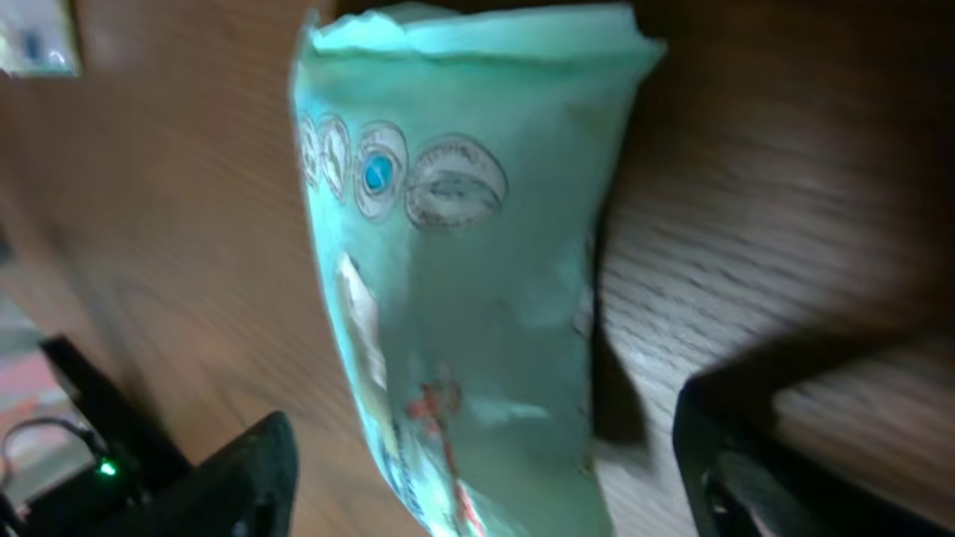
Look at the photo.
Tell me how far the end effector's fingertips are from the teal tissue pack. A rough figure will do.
Approximately 6 cm
